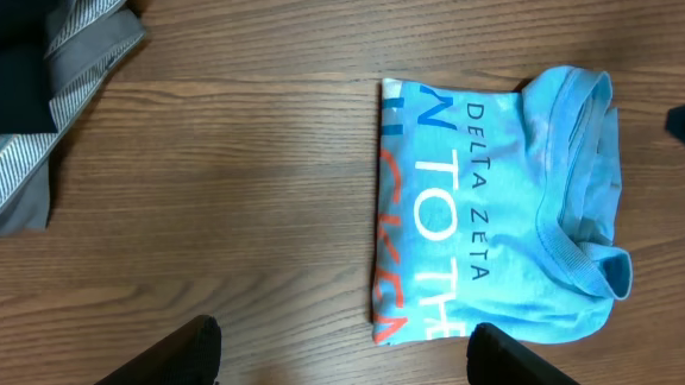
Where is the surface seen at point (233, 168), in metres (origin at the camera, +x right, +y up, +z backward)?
(-0.088, 0.020, -0.315)

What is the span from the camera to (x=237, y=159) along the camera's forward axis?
0.315 m

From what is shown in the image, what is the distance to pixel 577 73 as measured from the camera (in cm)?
30.8

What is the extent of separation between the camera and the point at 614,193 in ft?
1.085

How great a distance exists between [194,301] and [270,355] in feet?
0.270

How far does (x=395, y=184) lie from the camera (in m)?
0.302

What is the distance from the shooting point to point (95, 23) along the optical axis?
0.811 feet

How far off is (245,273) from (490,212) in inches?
8.21

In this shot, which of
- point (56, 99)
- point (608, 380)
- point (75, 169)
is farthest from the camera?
point (608, 380)

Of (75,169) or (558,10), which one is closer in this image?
(75,169)

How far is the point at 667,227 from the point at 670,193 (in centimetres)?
3.4

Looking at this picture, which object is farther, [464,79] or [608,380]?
[608,380]

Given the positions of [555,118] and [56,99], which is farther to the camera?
[555,118]

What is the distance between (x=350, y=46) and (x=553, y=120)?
174 millimetres

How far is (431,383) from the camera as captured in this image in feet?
1.190

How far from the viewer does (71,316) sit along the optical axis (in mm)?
314

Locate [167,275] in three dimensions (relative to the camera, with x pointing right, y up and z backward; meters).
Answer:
(-0.145, -0.069, -0.319)

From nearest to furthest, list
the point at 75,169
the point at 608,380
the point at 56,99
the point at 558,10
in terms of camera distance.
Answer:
the point at 56,99
the point at 75,169
the point at 558,10
the point at 608,380

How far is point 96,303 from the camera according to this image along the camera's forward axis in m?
0.316

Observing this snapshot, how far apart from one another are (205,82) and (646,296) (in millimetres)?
463

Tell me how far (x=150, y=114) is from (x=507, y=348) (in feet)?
1.001

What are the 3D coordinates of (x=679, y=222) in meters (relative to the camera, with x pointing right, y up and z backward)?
(0.334, -0.030, -0.373)

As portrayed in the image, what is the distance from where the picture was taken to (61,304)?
0.312 metres
